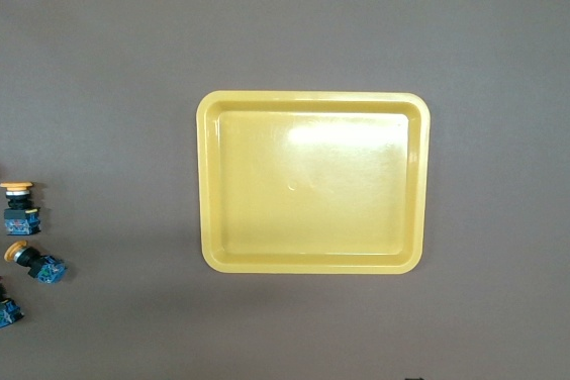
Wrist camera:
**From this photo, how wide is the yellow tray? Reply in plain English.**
13.0 in wide.

